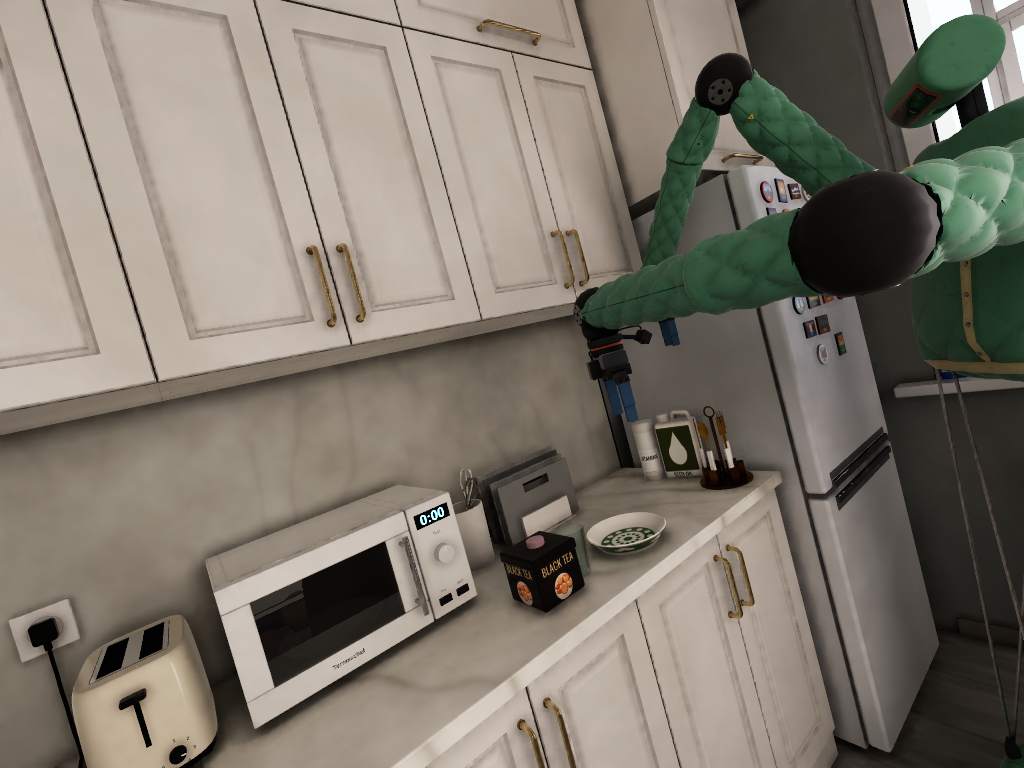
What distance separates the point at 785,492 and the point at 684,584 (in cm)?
51.8

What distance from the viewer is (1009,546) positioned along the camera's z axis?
1.60 m

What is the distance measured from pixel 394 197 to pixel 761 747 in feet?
5.34

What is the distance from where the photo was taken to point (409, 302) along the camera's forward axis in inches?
42.17

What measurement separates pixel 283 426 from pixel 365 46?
36.11 inches

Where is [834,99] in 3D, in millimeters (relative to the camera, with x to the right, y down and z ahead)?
(1148, -1012, 1687)

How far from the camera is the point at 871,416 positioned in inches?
62.29

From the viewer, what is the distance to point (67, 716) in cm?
89.6

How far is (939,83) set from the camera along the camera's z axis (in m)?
0.80

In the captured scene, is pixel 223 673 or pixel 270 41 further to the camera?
pixel 223 673

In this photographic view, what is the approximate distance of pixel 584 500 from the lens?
1598 millimetres

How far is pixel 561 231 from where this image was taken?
4.482ft

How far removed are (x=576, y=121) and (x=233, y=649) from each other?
1.58 meters

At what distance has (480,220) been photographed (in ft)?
3.97

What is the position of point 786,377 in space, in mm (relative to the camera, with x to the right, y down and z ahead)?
(771, -18, 1332)

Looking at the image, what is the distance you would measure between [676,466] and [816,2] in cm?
169.7

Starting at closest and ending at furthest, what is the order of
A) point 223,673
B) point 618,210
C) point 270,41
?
point 270,41, point 223,673, point 618,210

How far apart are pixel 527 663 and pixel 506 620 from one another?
16.1cm

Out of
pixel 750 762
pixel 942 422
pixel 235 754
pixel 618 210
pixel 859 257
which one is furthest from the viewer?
pixel 942 422

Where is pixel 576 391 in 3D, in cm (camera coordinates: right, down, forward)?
(24.2, 2.8, 177.6)

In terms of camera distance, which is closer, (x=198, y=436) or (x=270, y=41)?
(x=270, y=41)

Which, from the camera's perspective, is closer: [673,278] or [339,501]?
[673,278]

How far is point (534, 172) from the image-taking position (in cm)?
133.4
